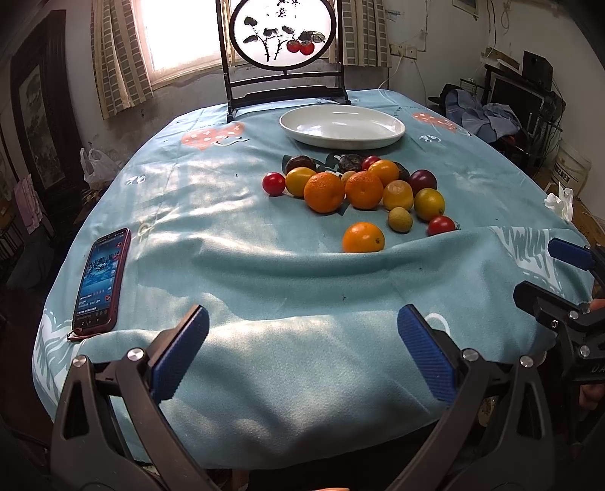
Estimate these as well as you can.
i wonder if the red tomato at (274, 183) is wider than 7 cm
Reply YES or NO. -> NO
Determine whether the blue cloth at (303, 369) or the red tomato at (274, 183) is closer to the camera. Reply in plain English. -> Should be the blue cloth.
I want to know how far the red tomato at (274, 183) is from the white oval plate at (339, 127). Reply in plain English. -> I get 27.2 cm.
